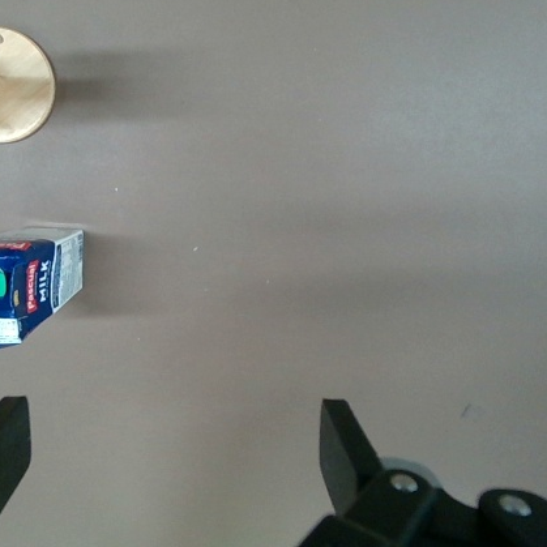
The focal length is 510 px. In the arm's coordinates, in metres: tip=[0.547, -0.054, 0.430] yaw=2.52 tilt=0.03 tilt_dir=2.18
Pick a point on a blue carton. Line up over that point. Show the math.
Blue carton: pixel (15, 278)
Where the gripper would land: (188, 256)
Error right in the picture ≈ -0.137 m
Error up in the picture ≈ 0.010 m, ignoring height (the point only appears below the landing spot because of the viewpoint)
Picture right, in the arm's axes = (cos(yaw), sin(yaw)) = (cos(2.52), sin(2.52)) = (-0.813, 0.582)
Picture up, in the arm's axes = (-sin(yaw), cos(yaw)) = (-0.582, -0.813)
Move = error right × picture right + error up × picture up = -0.137 × (-0.813, 0.582) + 0.010 × (-0.582, -0.813) = (0.106, -0.088) m
Goal = tip + move = (0.547, -0.054) + (0.106, -0.088) = (0.653, -0.142) m
Length of the move = √(0.106² + (-0.088)²) = 0.138 m
Lined up before moving (within 0.02 m)? 0.138 ≥ 0.02, so no
